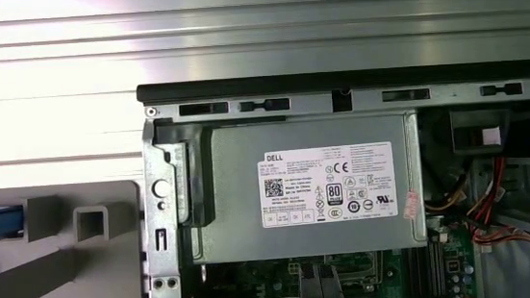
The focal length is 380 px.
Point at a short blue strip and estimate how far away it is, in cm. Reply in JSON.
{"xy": [2, 221], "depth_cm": 30.3}
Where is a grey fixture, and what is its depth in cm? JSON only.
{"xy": [76, 231], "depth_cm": 32.0}
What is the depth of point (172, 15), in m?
0.380
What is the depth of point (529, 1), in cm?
38.8
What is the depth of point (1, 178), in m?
0.368
